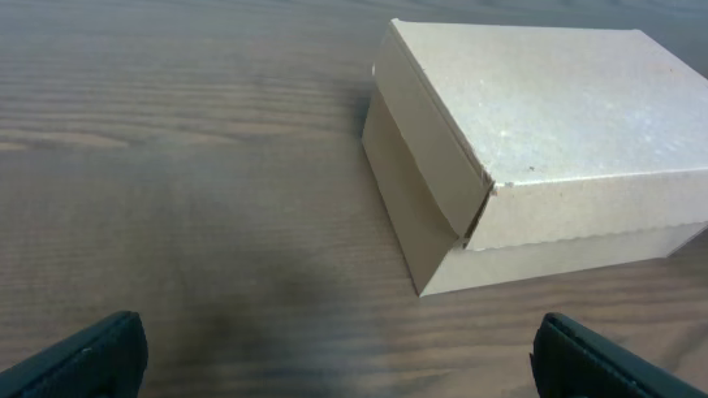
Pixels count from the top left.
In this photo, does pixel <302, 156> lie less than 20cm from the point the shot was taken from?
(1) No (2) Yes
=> (1)
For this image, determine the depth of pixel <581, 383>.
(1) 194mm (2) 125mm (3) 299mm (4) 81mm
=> (4)
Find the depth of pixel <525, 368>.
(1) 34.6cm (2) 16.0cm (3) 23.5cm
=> (3)
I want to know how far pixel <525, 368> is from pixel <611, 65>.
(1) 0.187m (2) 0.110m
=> (1)
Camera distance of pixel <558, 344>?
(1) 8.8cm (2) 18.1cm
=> (1)
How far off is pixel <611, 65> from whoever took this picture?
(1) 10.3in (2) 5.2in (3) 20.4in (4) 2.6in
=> (1)
